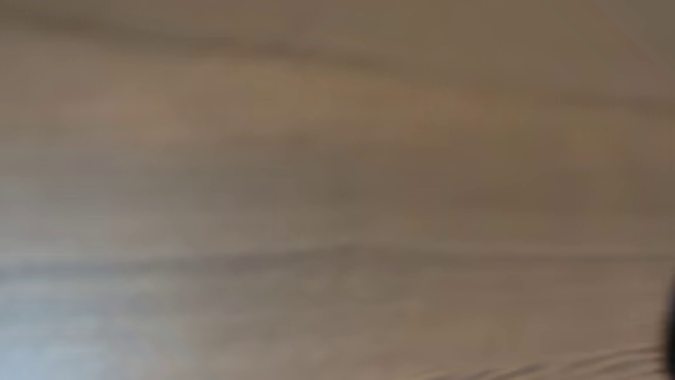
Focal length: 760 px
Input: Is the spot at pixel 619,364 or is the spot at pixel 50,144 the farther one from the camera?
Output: The spot at pixel 619,364
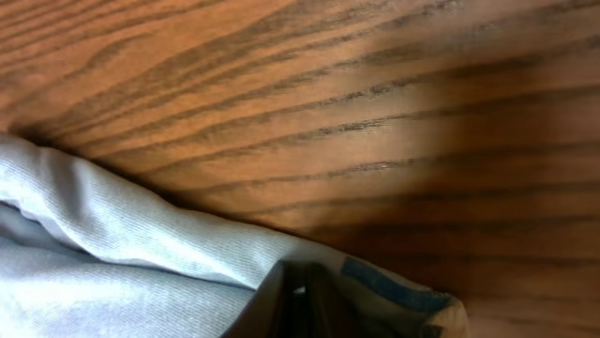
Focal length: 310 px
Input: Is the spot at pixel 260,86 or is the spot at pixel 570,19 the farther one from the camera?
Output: The spot at pixel 260,86
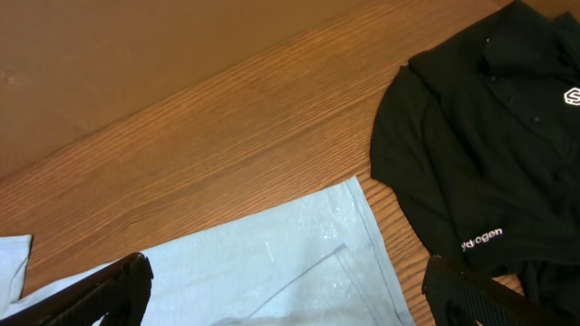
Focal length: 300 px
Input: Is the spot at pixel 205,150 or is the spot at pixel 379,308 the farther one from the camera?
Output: The spot at pixel 205,150
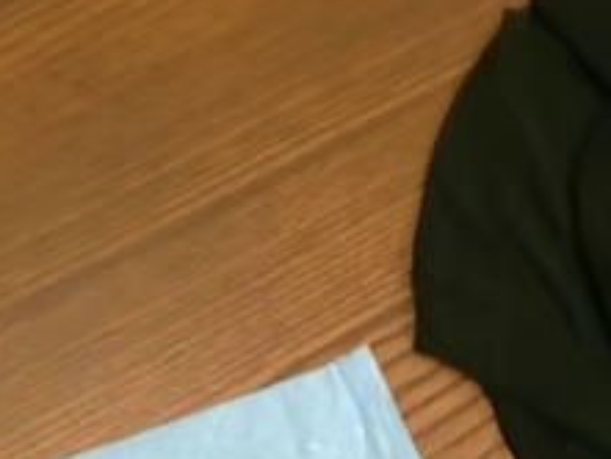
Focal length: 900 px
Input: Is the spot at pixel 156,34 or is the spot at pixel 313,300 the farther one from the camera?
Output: The spot at pixel 156,34
